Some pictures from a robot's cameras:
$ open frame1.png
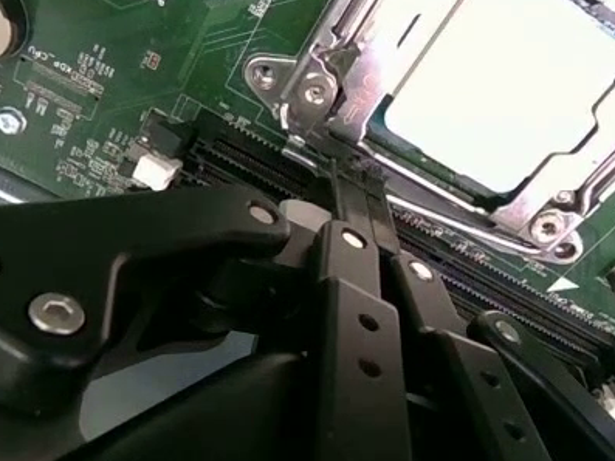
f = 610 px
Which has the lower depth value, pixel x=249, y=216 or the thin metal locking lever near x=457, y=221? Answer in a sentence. I'd say pixel x=249, y=216.
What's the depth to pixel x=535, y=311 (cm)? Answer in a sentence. I'd estimate 17.8 centimetres.
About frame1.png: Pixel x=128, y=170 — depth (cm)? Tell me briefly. Roughly 16.8 centimetres from the viewpoint.
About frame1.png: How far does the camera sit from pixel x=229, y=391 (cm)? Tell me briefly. Looks like 7.8 centimetres.
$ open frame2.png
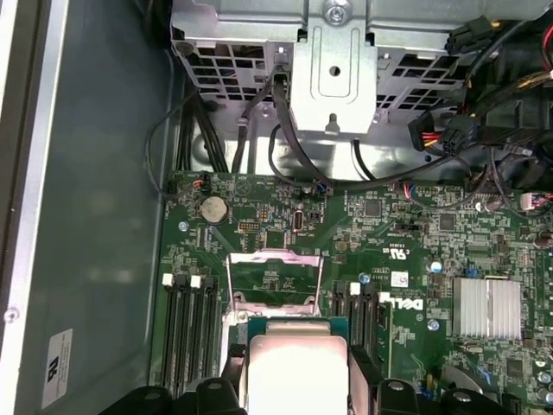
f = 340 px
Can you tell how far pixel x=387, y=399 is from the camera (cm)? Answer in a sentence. That's 9.5 centimetres.
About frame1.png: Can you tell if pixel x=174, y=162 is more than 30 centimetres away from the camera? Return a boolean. false
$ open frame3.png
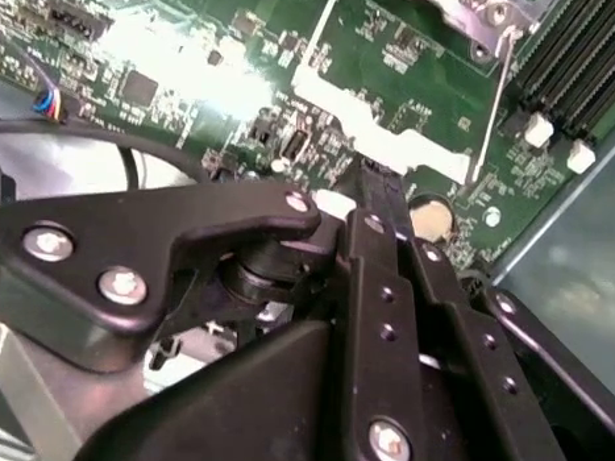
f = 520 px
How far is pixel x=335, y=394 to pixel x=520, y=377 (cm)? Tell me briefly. Roughly 3.7 centimetres.
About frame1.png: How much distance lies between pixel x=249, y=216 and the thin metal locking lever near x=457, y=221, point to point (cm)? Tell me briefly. roughly 7.4 centimetres
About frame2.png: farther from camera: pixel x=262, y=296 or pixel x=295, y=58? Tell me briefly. Pixel x=262, y=296, by depth.
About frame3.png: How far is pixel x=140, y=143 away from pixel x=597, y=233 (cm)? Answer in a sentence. It's about 17.1 centimetres.
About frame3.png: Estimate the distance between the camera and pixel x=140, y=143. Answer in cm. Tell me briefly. Roughly 19.4 centimetres.
